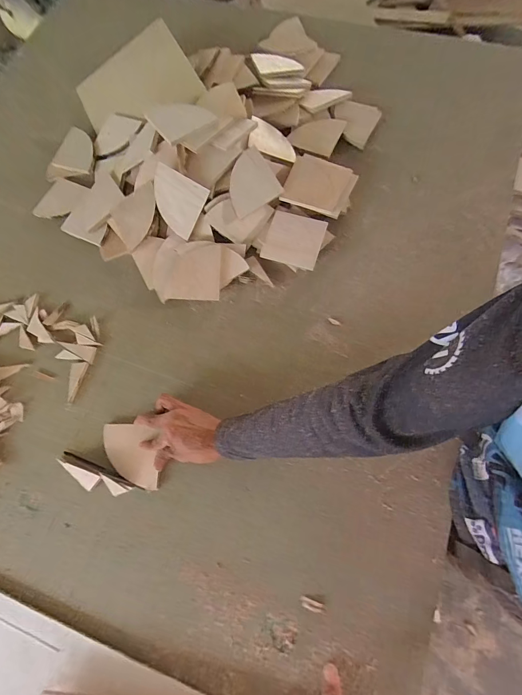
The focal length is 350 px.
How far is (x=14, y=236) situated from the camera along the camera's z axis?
2.341ft

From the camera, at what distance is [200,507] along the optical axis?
0.545 meters

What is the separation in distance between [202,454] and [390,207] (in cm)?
56.8

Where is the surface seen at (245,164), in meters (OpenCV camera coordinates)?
(-0.029, -0.333, 0.642)

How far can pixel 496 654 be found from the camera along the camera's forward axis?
105.8 cm

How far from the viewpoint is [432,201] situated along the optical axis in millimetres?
685

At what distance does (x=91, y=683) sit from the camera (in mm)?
468

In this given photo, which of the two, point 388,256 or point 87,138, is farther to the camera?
point 87,138

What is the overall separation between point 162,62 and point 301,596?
986 mm

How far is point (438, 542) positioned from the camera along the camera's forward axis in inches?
19.90

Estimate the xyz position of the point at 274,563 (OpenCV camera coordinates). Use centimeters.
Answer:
(2.0, 31.8, 51.7)

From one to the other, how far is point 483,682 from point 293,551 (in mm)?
1068

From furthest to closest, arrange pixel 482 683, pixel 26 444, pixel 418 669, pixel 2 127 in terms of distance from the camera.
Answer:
pixel 482 683
pixel 2 127
pixel 26 444
pixel 418 669

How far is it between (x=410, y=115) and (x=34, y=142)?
33.05 inches

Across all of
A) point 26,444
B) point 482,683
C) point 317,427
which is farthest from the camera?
point 482,683

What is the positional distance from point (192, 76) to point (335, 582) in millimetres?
936

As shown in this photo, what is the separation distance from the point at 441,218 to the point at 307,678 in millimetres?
766

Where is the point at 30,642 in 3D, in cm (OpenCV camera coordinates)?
(-32.0, 41.0, 48.9)

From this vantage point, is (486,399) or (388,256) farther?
(388,256)

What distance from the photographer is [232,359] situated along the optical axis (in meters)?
0.620

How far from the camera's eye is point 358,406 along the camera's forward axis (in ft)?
1.194

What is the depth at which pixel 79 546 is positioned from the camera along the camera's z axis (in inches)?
21.04

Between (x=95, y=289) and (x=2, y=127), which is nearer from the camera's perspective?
(x=95, y=289)
